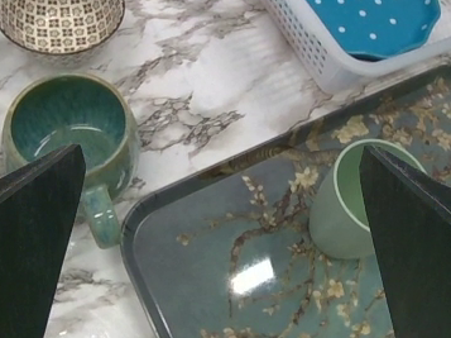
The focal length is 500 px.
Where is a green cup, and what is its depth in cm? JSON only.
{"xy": [66, 109], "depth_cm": 42.1}
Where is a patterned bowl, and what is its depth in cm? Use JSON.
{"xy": [57, 8], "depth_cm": 50.7}
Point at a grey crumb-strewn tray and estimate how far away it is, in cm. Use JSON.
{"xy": [236, 289], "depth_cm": 40.7}
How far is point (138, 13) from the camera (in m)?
0.55
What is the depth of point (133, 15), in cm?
54.7
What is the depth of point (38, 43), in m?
0.49
